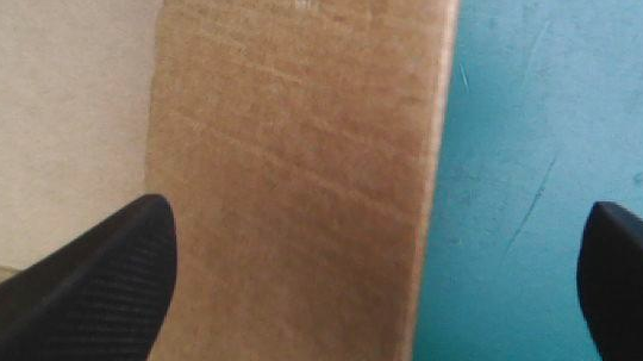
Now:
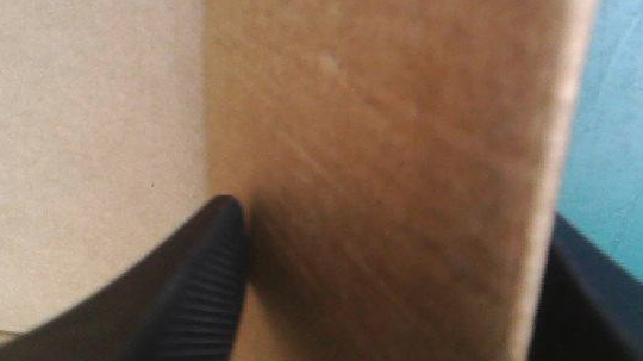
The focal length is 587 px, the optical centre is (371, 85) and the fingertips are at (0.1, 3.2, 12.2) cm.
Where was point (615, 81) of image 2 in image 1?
[534, 69]
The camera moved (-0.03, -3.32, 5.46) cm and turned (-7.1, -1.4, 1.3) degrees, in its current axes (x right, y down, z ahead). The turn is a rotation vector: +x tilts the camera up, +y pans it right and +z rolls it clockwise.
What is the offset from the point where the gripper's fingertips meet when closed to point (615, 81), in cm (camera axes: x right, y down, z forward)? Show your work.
Match in image 1: (534, 69)
Lens distortion: small
With the camera's turn undone = (534, 69) rotated by (7.1, 1.4, -1.3) degrees = (550, -9)
Shift in y = -9 - 81 = -90 px
Pixels from centre = -9 - 85 = -94 px
Depth = (focal length · move down - pixels from centre · move ahead) / shift = (587 · (-3.32) - (-94) · 5.46) / (-90) = (-1948.84 - (-513.24)) / (-90) = -1435.6 / (-90) = 16.0 cm
Right of the camera = (x - centre x) · depth / focal length = (615 - 371) · 16.0 / 587 = 6.7 cm
Down from the camera = (y - centre y) · depth / focal length = (81 - 85) · 16.0 / 587 = -0.1 cm
From the fingertips = (right, down, depth) - fingertips = (6.7, -0.1, 16.0) - (0.1, 3.2, 12.2) = (6.6, -3.3, 3.8) cm
Between the fingers? no
